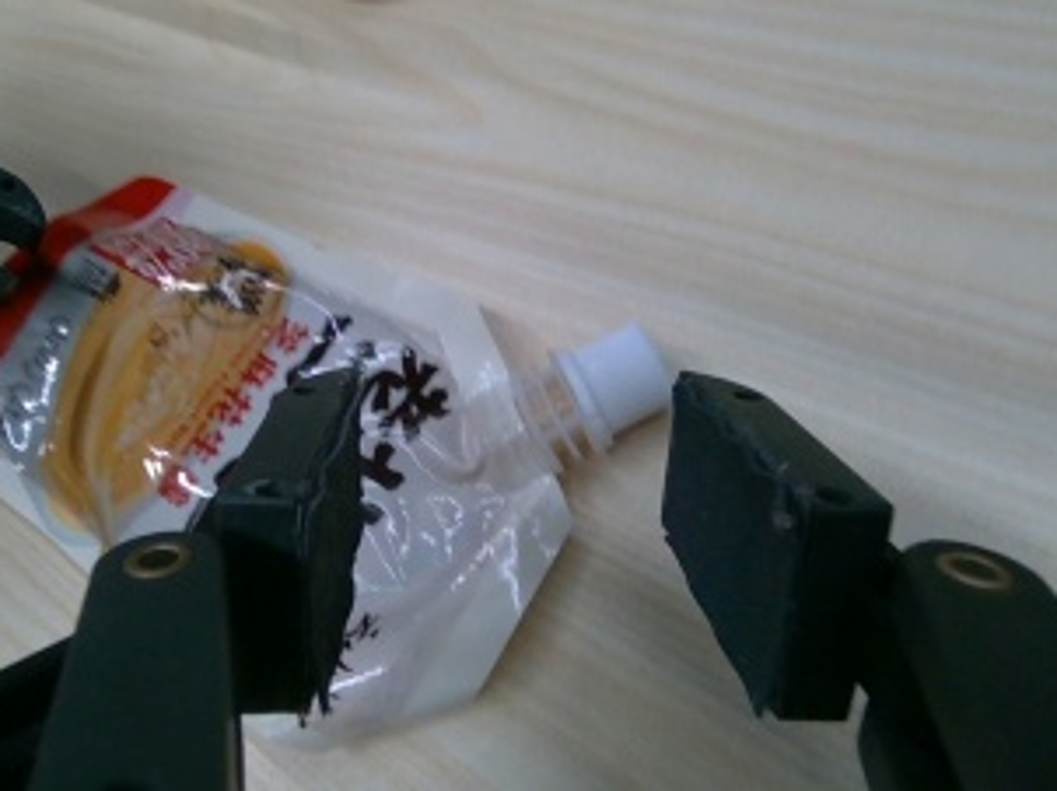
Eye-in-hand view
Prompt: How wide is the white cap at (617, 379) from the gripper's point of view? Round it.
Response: About 2 cm, judging by the image.

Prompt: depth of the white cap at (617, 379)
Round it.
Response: It's about 15 cm away.

